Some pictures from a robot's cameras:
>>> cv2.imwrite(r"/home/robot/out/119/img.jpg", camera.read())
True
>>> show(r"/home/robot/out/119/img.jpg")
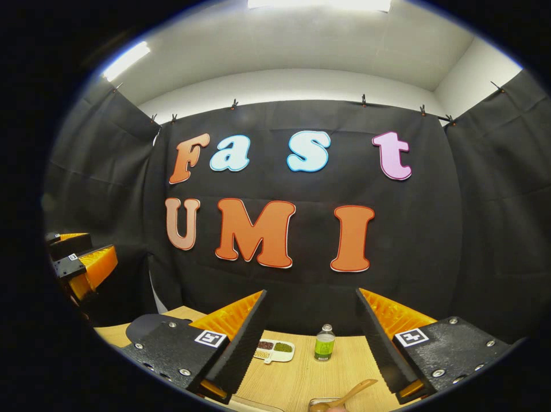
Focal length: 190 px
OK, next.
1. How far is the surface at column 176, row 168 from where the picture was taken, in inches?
36.5 inches
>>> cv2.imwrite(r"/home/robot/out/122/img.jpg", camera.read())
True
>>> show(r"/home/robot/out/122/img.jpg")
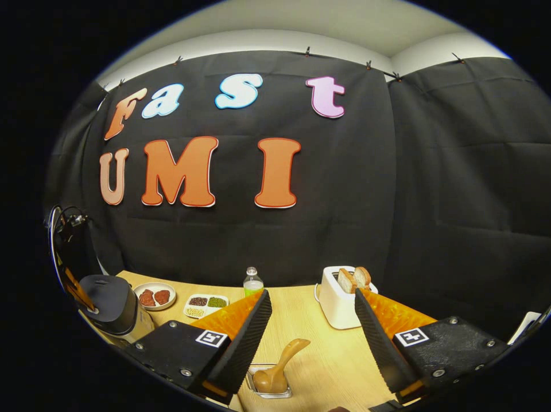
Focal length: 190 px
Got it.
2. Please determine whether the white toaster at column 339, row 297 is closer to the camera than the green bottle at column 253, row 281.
Yes
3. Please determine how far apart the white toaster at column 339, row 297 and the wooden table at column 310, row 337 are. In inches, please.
6.6 inches
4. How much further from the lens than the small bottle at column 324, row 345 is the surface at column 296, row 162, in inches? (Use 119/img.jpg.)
15.2 inches
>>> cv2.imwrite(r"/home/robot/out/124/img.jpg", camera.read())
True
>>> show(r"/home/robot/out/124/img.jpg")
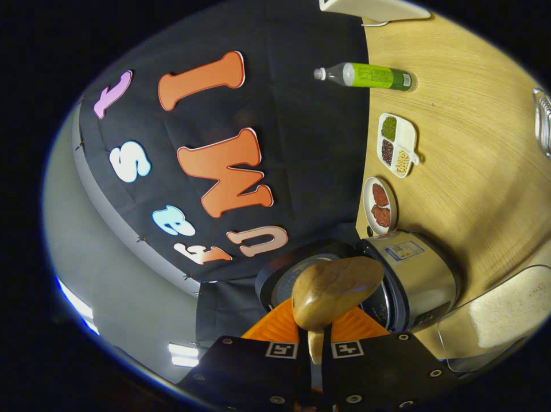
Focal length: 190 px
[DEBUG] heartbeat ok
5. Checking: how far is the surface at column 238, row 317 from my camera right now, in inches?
43.6 inches
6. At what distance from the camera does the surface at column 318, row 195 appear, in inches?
28.7 inches
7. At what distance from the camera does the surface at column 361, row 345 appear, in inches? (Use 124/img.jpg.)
2.2 inches
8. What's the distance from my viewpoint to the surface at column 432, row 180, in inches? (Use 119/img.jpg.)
23.2 inches
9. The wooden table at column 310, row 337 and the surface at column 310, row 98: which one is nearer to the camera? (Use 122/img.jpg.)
The wooden table at column 310, row 337
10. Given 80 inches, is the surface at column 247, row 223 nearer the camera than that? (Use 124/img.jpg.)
Yes
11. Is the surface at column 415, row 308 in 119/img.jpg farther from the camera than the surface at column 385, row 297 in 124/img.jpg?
Yes
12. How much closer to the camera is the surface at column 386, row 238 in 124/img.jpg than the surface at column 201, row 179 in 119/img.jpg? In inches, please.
22.0 inches
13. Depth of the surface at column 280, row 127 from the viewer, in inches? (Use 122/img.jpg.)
25.9 inches
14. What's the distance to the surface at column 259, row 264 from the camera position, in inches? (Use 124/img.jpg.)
43.3 inches
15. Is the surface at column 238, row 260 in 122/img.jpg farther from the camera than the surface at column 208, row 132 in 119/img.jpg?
No
